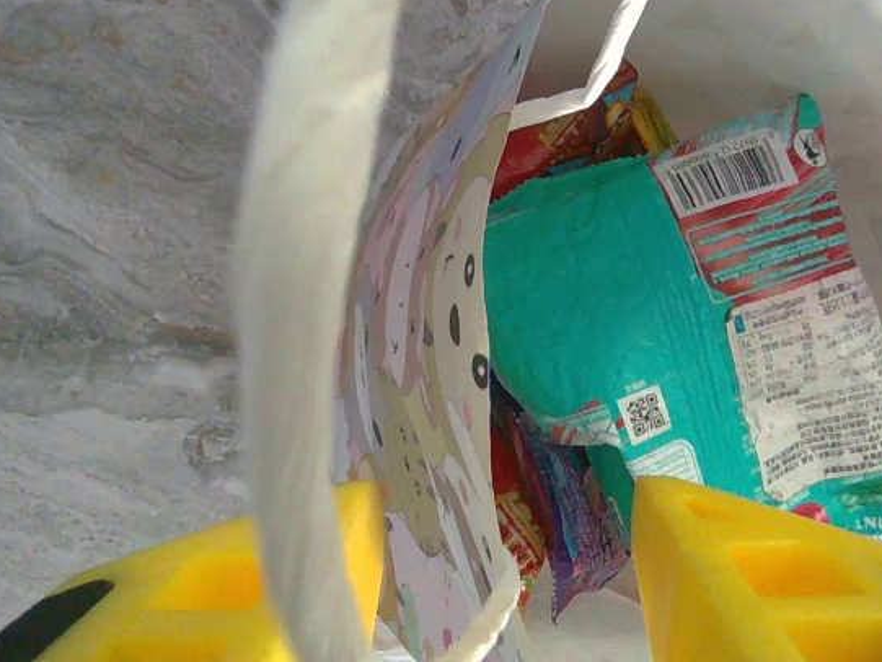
Please give the horizontal and the vertical move that line up the jaws with the bag at column 754, row 18.
(a) left 2.6 inches, down 2.3 inches
(b) right 2.6 inches, down 2.3 inches
(c) left 2.6 inches, up 2.3 inches
(d) right 2.6 inches, up 2.3 inches
=> (d)
How far do I need to slide sideways to line up with the teal packet at column 685, row 323?
(a) left 1.8 inches
(b) right 1.8 inches
=> (b)
